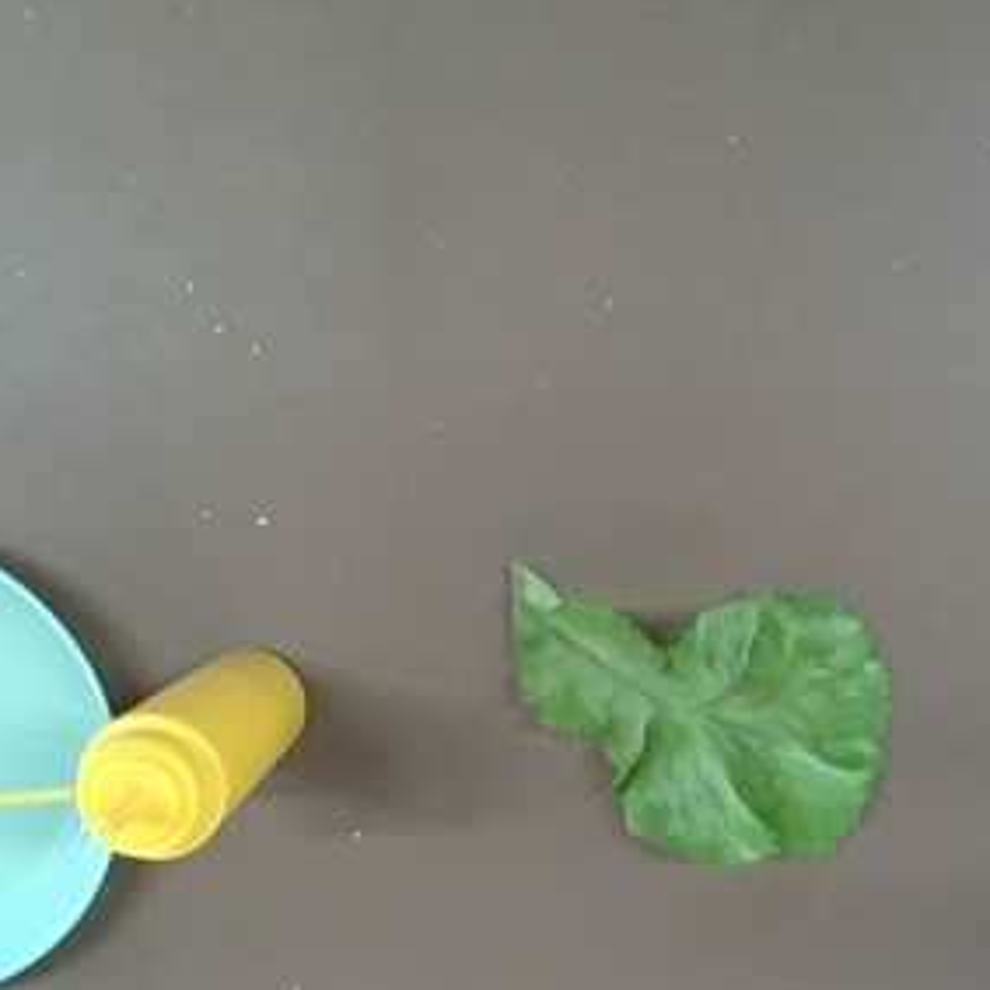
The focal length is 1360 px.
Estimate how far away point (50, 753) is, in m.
0.560
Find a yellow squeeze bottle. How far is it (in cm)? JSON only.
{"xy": [173, 764], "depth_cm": 41.1}
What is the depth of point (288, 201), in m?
0.528
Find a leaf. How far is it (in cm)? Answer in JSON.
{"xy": [739, 736], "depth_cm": 55.2}
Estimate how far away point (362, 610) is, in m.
0.556
